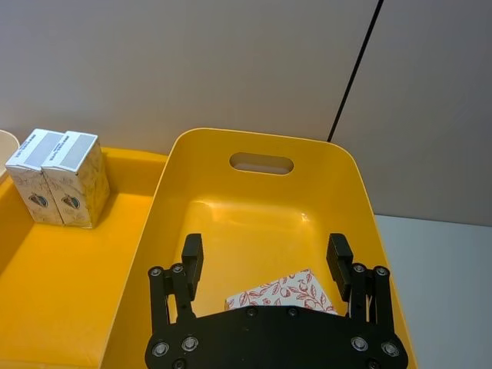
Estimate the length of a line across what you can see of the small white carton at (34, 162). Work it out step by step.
Real size: about 10.5 cm
Endpoints: (34, 130), (34, 219)
Size in pixels = 219 - 130 = 89 px
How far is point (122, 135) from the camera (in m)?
0.366
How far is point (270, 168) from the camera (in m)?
0.392
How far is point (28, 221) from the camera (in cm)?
35.1
